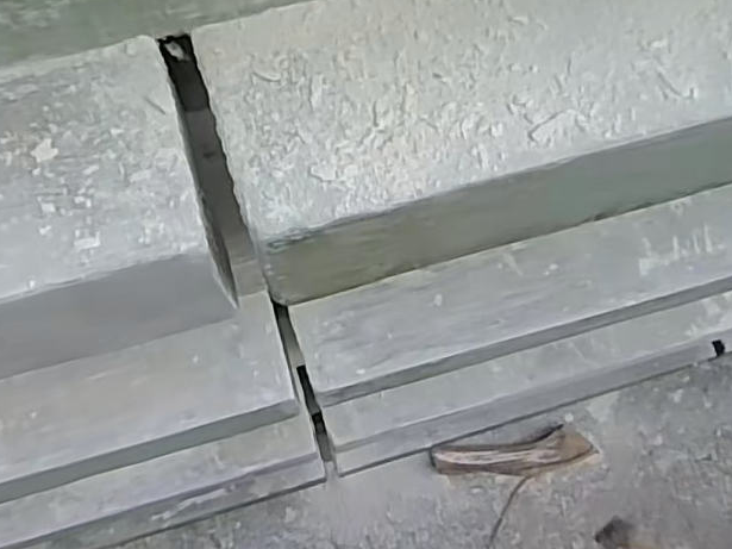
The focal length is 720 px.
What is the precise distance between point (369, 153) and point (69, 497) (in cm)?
64.9

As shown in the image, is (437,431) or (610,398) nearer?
(437,431)

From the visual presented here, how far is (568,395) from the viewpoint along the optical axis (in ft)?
3.596

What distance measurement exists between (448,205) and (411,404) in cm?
53.2

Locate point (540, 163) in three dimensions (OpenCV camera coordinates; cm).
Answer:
(6.1, -3.8, 24.8)

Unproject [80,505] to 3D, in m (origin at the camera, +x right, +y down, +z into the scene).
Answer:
(-0.293, 0.237, 0.747)

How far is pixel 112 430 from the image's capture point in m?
0.495

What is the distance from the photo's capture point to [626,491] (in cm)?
148.9

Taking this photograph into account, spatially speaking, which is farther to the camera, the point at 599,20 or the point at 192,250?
the point at 599,20

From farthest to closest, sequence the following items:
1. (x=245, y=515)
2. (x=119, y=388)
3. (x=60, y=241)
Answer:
(x=245, y=515), (x=119, y=388), (x=60, y=241)

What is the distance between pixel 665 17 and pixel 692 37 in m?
0.012

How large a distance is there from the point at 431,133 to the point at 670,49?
0.096 meters

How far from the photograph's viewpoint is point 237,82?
10.19 inches

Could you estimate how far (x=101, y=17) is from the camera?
251 millimetres

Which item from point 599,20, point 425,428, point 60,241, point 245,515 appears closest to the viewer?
point 60,241

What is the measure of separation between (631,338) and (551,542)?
0.819 meters

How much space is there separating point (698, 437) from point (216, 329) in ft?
4.397

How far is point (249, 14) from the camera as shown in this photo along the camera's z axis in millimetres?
267

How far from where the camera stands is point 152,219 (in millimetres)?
241

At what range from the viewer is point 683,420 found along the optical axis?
1.542 m

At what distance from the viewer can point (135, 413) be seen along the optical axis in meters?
0.498

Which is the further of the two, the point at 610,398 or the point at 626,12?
the point at 610,398

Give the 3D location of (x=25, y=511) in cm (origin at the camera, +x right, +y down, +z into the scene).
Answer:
(-34.6, 24.1, 74.3)
